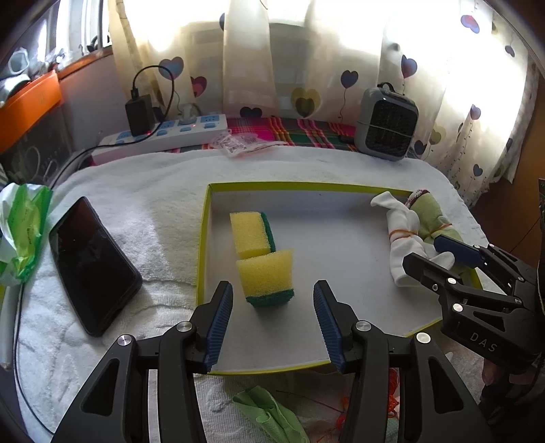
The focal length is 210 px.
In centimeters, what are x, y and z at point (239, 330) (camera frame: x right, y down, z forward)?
(-2.2, 6.9, 13.4)

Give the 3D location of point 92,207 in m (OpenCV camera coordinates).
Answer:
(-0.218, -0.030, 0.186)

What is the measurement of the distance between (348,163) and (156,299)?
0.315 m

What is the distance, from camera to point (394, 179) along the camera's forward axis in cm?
28.9

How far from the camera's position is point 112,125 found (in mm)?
308

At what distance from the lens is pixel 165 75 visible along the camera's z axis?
0.810 feet

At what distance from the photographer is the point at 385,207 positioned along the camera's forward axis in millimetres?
196

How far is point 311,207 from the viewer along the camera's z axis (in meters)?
0.206

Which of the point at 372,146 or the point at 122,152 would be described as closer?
the point at 122,152

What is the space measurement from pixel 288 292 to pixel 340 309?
3.8 cm

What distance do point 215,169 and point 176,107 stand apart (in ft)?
0.682

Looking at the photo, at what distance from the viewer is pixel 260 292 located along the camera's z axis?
11.7 cm

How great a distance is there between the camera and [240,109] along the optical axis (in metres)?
0.371

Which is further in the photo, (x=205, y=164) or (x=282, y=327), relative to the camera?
(x=205, y=164)

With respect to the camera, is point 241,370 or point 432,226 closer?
point 241,370

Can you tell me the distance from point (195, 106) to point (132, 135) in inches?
5.39

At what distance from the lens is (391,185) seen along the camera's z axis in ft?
0.904

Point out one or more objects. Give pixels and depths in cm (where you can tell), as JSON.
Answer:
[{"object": "green cloth", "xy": [268, 415]}, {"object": "white towel", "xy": [143, 190], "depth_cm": 21.2}, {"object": "tray", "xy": [204, 238], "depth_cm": 14.5}]
